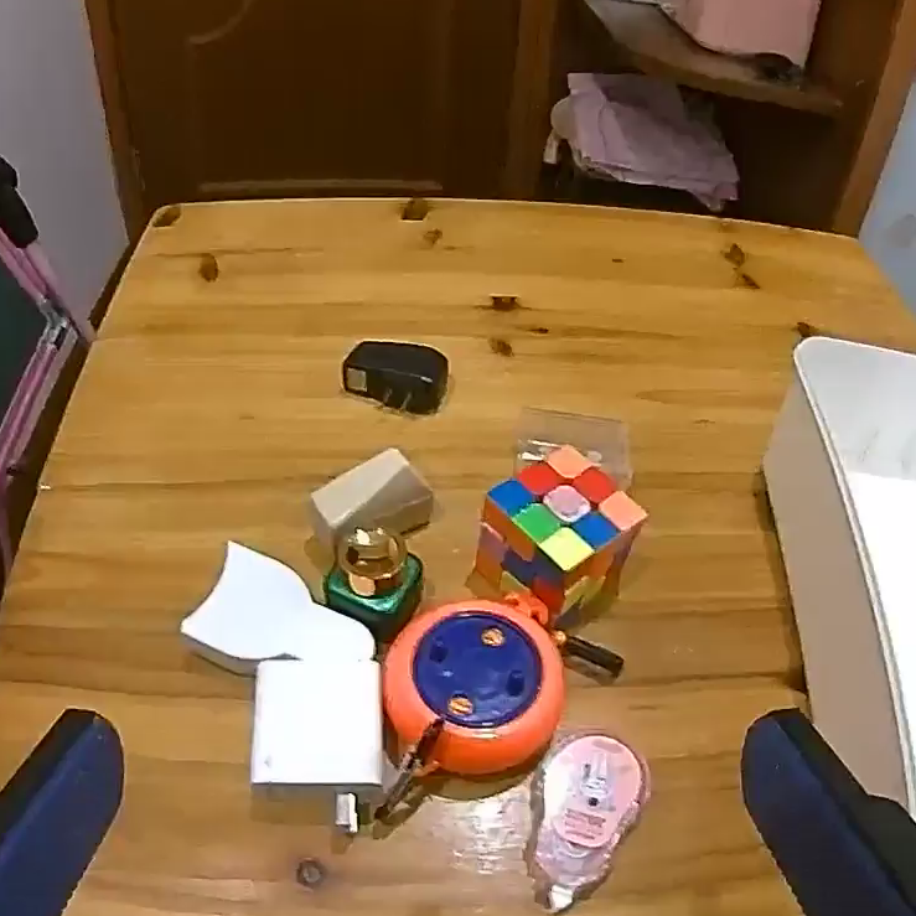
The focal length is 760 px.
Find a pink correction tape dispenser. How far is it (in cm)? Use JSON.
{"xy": [591, 788], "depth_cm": 30.0}
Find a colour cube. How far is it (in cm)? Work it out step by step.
Position in the image: (557, 531)
Opposite edges: (485, 498), (622, 564)
Size in the image = sqrt((622 - 485)**2 + (564 - 498)**2) = 152 px
Physical size ~ 7.4 cm
Distance = focal length * physical size / size in the image = 760 * 7.4 / 152 = 37.0 cm
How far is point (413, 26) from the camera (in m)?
1.279
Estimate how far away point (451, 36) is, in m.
1.297
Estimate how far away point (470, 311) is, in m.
0.525
